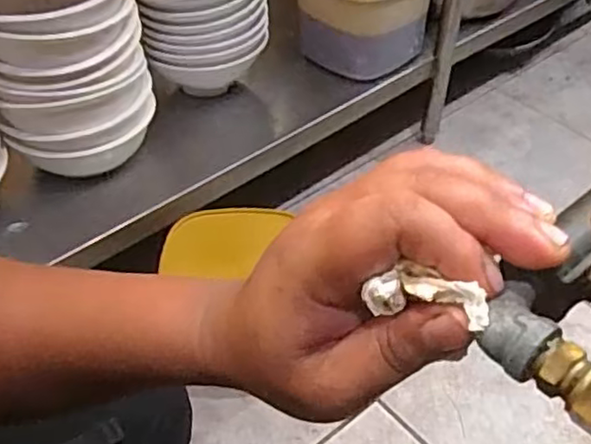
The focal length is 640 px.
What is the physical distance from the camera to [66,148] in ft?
2.998

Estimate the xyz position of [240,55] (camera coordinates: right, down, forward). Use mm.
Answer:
(-89, -271, 1090)

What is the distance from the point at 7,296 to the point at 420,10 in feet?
3.156

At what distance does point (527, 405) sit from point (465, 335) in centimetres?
82.7

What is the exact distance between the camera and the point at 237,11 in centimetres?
103.1

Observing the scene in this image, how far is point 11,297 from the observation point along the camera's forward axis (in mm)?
329

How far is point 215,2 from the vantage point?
0.997 m

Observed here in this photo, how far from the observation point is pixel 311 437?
0.891 metres

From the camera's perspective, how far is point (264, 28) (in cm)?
109.9

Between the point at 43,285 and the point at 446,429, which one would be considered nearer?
the point at 43,285

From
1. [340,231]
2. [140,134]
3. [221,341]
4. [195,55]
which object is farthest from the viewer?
[195,55]

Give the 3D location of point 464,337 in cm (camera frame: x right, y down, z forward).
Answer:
(5.4, 3.7, 20.2)

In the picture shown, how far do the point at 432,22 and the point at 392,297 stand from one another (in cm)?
118.2

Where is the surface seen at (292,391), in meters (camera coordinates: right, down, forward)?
(-0.001, 0.062, 0.227)

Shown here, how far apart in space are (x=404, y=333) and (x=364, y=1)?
973mm

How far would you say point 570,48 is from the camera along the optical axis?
175.9 centimetres

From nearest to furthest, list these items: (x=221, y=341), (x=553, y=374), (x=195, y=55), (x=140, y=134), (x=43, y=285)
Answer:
1. (x=553, y=374)
2. (x=221, y=341)
3. (x=43, y=285)
4. (x=140, y=134)
5. (x=195, y=55)

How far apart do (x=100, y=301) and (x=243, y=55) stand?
0.836 m

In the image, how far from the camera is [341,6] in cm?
113.9

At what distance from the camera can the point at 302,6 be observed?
1.169 m

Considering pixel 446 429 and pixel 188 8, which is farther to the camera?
pixel 188 8

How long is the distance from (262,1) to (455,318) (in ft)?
3.122
